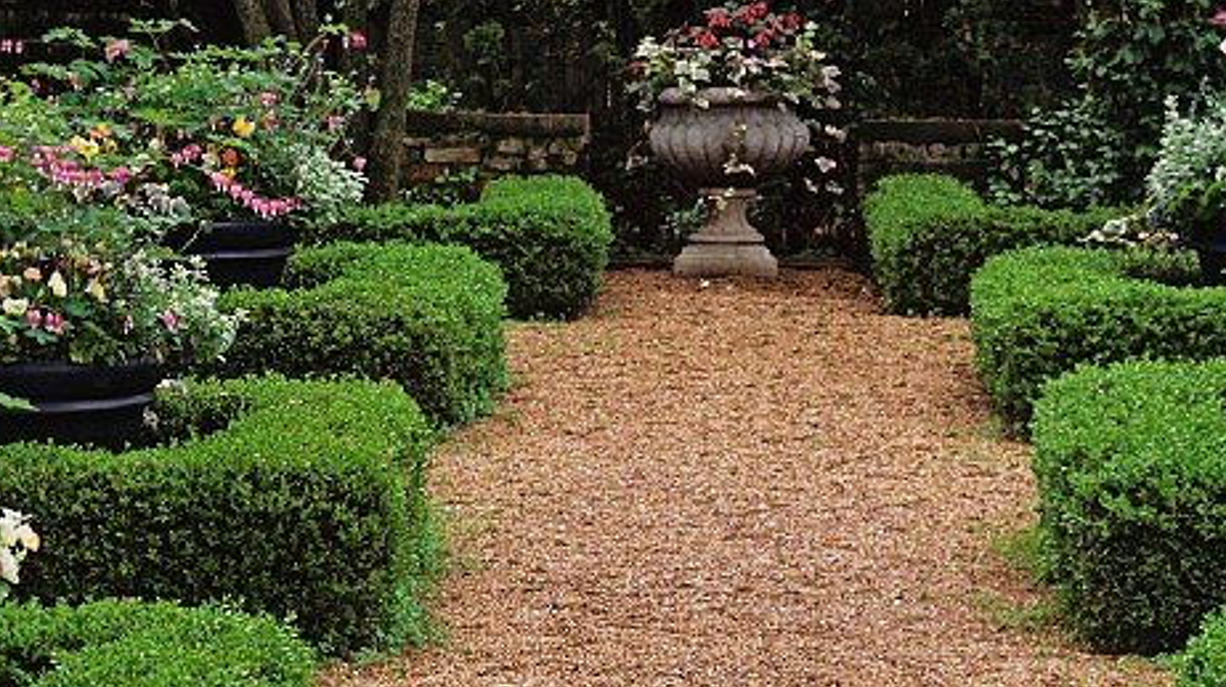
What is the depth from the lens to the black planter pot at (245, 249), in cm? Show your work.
Opposite edges: (196, 248), (293, 248)
Real span parallel to the image plane ≈ 30.9 cm
Span in the image = 293 - 196 = 97 px
Focal length ≈ 2740 px
Distance from the camera = focal length * real span / span in the image = 2740 * 30.9 / 97 = 872.8 cm
